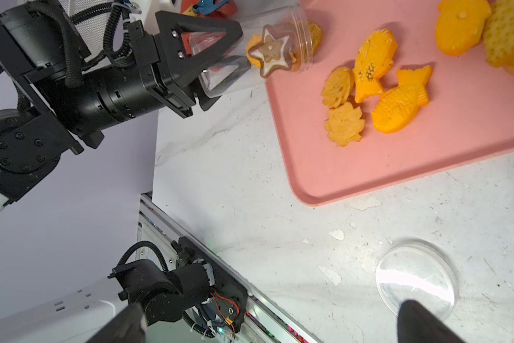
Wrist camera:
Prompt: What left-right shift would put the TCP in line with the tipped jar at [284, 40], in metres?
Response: right 0.013 m

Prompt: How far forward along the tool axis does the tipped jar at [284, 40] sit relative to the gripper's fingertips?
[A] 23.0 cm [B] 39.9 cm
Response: [A] 23.0 cm

